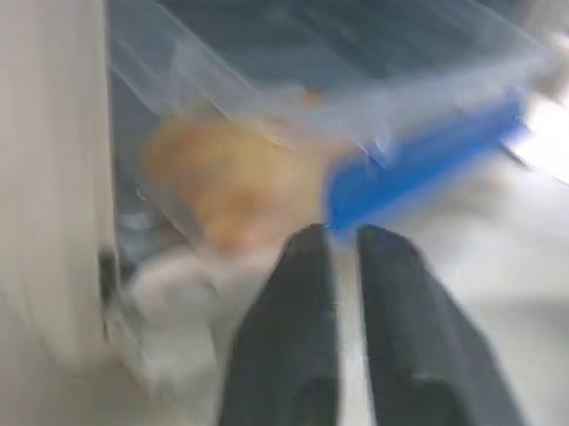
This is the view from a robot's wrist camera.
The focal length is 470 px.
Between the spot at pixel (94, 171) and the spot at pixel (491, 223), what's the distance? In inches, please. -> 8.5 inches
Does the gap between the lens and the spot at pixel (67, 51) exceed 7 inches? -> no
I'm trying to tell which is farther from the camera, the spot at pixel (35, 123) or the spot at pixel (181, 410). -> the spot at pixel (181, 410)
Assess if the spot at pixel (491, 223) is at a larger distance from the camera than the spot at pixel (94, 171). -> yes
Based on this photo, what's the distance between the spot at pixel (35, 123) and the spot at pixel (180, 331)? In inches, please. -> 2.7 inches
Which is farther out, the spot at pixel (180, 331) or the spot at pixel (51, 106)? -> the spot at pixel (180, 331)
